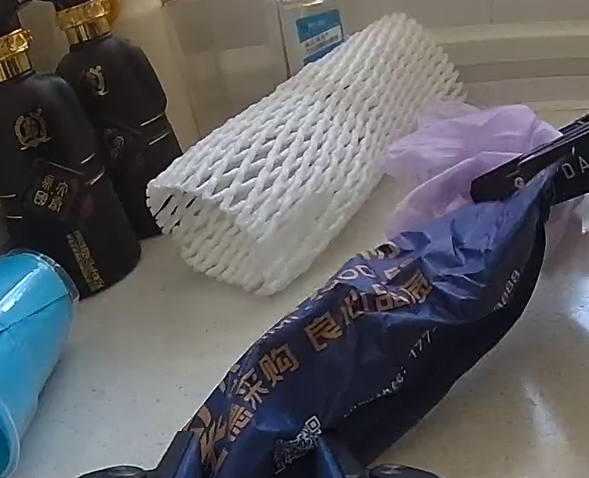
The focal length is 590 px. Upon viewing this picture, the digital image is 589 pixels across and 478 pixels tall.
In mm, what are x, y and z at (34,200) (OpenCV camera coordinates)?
(-123, -21, 253)

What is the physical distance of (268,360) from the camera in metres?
0.13

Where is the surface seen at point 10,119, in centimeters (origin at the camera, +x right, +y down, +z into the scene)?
(-12.6, -5.7, 23.2)

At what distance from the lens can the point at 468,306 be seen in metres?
0.15

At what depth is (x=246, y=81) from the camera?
376 mm

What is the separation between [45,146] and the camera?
24.3 centimetres

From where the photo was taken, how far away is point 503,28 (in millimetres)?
377

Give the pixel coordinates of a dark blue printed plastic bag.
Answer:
(365, 342)

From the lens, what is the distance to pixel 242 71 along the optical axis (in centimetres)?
37.6

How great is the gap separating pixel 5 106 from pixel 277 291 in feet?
0.49

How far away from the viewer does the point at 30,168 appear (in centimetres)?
24.5

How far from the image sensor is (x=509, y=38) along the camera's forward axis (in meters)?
0.37
